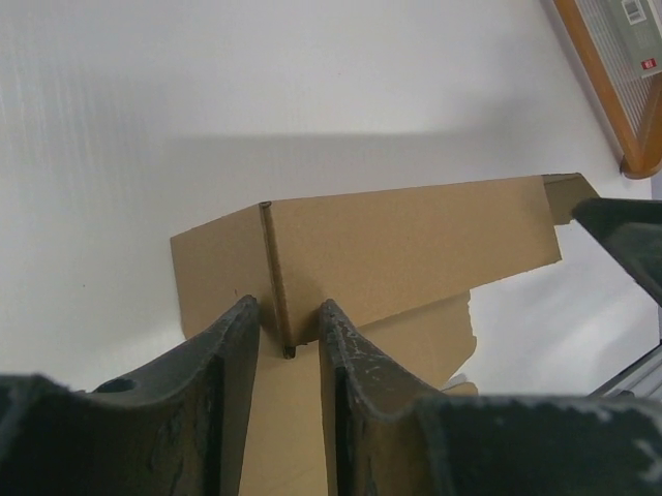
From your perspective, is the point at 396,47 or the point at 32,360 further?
the point at 396,47

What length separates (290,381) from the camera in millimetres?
252

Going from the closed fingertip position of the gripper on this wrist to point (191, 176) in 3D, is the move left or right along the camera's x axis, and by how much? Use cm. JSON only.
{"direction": "left", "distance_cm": 5.5}

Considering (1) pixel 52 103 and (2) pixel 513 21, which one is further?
(2) pixel 513 21

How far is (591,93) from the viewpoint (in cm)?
52.4

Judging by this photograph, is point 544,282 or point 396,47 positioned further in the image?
point 544,282

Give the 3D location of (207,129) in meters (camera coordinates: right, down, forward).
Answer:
(-0.063, -0.060, 0.224)

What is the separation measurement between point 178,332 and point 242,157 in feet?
0.316

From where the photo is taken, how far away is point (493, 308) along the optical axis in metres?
0.389

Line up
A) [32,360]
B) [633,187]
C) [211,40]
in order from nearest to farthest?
1. [32,360]
2. [211,40]
3. [633,187]

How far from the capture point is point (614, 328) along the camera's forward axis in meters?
0.560

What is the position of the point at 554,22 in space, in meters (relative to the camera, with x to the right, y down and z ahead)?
(0.228, -0.230, 0.465)

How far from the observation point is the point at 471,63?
37.2 centimetres

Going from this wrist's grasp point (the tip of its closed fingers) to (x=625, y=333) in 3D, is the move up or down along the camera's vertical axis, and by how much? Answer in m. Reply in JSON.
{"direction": "down", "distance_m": 0.090}

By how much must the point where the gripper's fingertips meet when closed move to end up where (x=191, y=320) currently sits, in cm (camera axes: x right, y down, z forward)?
(-5.1, 1.6, 5.5)

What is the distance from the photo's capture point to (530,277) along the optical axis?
0.429 m

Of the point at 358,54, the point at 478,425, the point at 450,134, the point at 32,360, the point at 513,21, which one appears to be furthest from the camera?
the point at 513,21

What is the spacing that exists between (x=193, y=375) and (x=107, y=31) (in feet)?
0.601

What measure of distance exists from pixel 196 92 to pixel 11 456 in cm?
21.6

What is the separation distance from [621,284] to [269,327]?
57.4 cm

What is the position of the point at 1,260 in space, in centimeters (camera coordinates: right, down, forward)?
(-13.0, 0.5, 16.7)

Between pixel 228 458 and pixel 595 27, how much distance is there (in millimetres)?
588

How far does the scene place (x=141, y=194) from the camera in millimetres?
203

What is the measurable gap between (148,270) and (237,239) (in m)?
0.069

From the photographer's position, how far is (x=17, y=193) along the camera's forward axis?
17.1cm

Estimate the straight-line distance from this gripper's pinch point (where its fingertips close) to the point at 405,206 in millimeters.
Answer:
64

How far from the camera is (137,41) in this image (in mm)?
203
